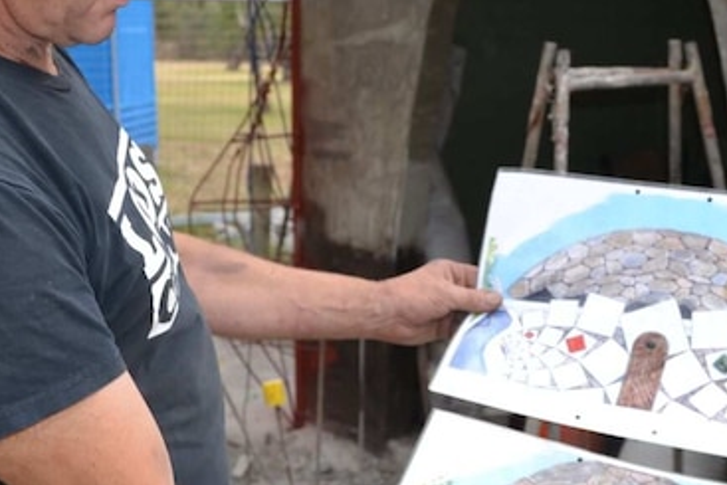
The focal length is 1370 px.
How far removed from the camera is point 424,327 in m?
2.55

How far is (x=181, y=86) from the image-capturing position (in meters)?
17.7

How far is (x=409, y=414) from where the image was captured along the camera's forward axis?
19.6ft

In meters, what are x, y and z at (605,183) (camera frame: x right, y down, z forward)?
(0.47, -0.12, 2.63)

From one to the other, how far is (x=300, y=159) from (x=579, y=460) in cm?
391

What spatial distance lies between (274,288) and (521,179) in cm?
56

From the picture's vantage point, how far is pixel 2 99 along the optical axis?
5.03 feet

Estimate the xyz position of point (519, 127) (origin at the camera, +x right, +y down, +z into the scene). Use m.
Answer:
(0.73, -0.54, 6.35)

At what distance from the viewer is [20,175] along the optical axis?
56.9 inches

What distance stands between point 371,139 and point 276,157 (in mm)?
10734

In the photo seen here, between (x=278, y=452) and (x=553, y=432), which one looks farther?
(x=278, y=452)

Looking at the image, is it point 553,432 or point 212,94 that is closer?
point 553,432

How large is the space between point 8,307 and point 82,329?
77 millimetres

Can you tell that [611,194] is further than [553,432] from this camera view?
No

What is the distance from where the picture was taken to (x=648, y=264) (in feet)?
8.22

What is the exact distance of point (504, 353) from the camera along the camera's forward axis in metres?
2.47

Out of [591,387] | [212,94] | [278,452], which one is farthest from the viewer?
[212,94]

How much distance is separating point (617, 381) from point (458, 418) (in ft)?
0.99

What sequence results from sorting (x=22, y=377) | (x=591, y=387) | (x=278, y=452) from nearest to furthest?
(x=22, y=377) < (x=591, y=387) < (x=278, y=452)

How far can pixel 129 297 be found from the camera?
5.30ft

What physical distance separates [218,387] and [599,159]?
5.08 meters

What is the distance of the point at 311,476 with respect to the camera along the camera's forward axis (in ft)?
18.9

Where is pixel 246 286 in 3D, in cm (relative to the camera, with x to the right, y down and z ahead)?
(-20, 8, 240)
